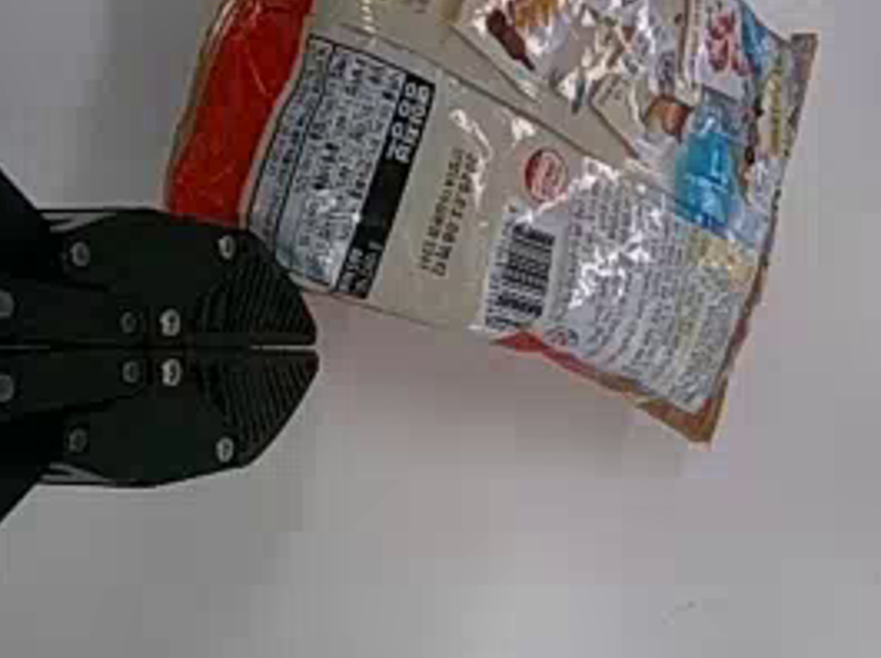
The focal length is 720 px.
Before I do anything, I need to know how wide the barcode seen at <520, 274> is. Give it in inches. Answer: 0.6in.
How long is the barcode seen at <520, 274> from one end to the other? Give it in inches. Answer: 1.2in.
